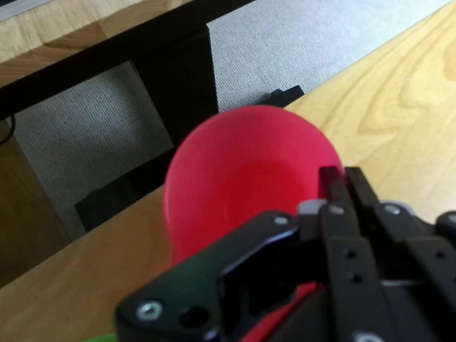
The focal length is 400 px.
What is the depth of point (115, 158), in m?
1.069
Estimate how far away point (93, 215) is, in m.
0.915
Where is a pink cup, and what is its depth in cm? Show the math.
Position in the image: (248, 158)
Opposite edges: (163, 203), (323, 136)
Apparent size = √((323 − 163)² + (203 − 136)²) = 173 px
Real size ≈ 7.9 cm
Depth = focal length × real size ÷ apparent size = 400 × 7.9 ÷ 173 = 18.3 cm
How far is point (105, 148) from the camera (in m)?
1.075
